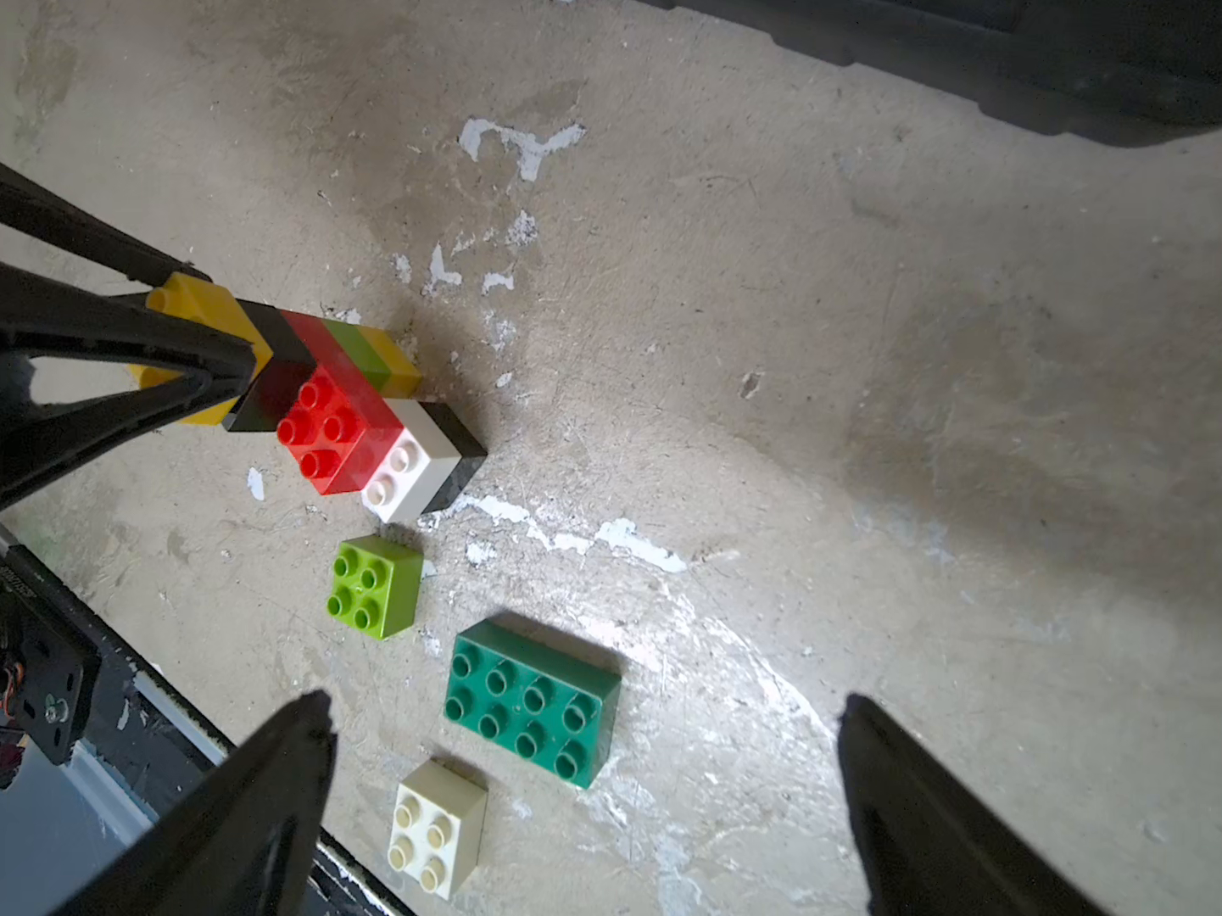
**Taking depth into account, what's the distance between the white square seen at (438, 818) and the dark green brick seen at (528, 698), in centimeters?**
Roughly 6.8 cm in a straight line.

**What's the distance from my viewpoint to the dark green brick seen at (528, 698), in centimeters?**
About 20.7 cm from the camera.

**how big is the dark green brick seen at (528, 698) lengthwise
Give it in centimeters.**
Looks like 6.4 cm.

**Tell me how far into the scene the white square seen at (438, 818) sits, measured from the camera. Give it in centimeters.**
About 22.6 cm.

